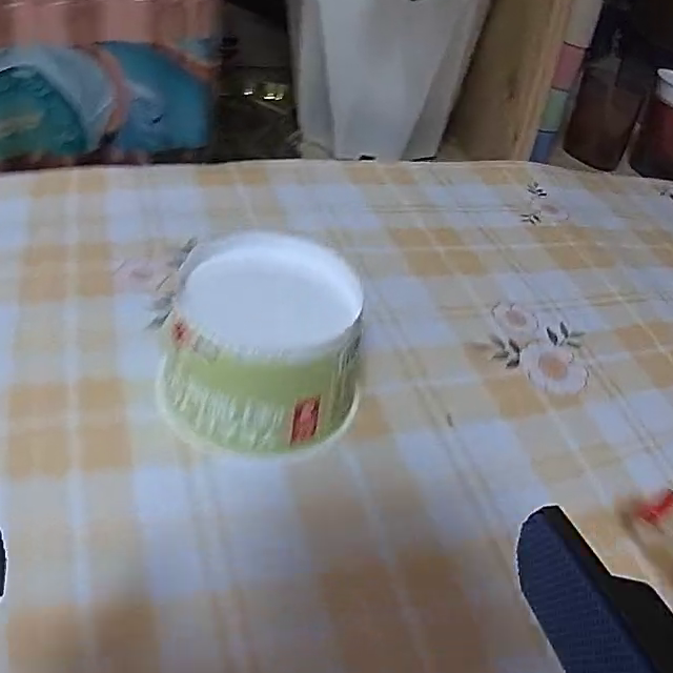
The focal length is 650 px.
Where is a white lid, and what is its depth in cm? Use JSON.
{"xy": [258, 292], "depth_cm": 24.7}
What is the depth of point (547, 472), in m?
0.253
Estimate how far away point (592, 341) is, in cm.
32.4
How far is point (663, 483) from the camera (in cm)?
25.0
